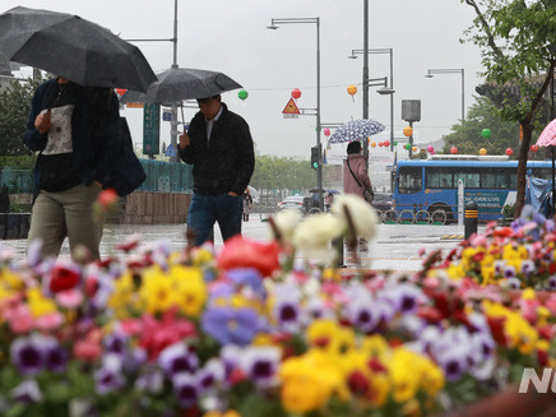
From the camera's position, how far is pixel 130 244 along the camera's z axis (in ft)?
17.9

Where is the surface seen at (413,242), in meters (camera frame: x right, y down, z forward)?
(2.80, 0.71, 45.22)

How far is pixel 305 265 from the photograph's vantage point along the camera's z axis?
17.3 feet

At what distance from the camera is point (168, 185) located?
7799 cm

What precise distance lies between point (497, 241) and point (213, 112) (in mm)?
7632

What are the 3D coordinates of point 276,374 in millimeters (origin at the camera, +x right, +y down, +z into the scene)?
(-3, 255, 3375)

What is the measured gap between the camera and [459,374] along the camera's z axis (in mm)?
3879

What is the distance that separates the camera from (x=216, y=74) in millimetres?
18413

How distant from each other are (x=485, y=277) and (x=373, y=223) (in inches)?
138

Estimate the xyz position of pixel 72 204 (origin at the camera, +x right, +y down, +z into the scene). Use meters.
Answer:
(-1.15, -0.02, 12.26)

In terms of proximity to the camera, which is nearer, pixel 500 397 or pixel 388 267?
pixel 500 397

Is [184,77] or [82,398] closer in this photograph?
[82,398]

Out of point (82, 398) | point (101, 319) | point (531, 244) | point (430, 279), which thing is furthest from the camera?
point (531, 244)

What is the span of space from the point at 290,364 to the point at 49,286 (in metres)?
1.00

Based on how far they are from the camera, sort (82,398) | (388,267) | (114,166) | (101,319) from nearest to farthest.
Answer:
1. (82,398)
2. (101,319)
3. (114,166)
4. (388,267)

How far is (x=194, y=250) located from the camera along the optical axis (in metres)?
5.56

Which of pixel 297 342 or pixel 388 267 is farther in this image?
pixel 388 267

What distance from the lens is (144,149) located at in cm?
7912

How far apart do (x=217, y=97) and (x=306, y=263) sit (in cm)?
1144

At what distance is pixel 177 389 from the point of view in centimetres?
340

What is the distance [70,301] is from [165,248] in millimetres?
1600

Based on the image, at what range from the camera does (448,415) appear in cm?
336

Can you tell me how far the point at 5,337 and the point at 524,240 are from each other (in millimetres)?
5234
